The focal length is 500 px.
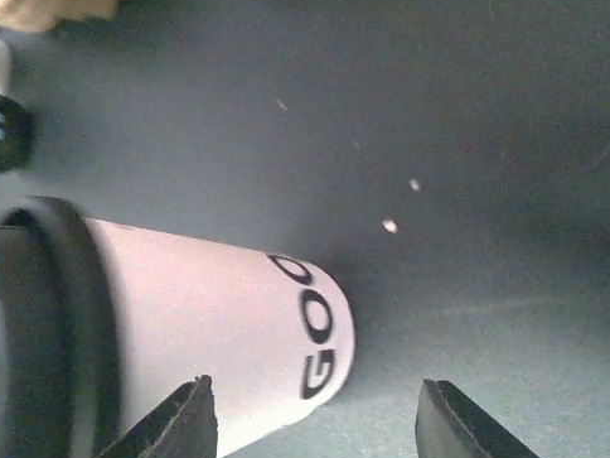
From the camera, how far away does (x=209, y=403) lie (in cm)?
9.0

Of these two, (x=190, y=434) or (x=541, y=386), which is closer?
(x=190, y=434)

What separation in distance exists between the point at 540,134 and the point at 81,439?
14.9 centimetres

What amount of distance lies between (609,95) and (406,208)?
0.071m

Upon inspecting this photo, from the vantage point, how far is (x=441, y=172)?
0.172 m

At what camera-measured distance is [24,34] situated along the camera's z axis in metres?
0.441

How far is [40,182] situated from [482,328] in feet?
1.196

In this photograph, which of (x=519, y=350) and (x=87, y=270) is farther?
(x=519, y=350)

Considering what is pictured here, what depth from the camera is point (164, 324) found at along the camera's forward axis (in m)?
0.118

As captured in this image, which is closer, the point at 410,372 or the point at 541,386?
the point at 541,386

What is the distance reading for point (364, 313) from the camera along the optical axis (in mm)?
188

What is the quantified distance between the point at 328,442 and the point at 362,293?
0.062m

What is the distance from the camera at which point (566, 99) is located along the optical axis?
0.148 meters

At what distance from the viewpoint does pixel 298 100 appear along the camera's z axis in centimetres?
21.8

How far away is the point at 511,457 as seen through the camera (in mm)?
64

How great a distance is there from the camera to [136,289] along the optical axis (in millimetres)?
115

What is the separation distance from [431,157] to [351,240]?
1.76 inches

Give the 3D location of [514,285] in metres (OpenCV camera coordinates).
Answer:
(0.065, 0.018, 0.153)

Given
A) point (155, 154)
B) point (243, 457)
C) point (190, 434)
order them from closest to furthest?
point (190, 434) → point (243, 457) → point (155, 154)

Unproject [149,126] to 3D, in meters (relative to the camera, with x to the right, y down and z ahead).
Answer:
(-0.093, -0.061, 0.295)

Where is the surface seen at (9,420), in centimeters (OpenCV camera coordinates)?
(-5.8, 3.7, 9.4)

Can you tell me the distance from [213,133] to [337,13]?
3.44 inches

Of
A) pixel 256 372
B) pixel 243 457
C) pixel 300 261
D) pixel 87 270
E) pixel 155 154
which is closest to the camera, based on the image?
pixel 87 270
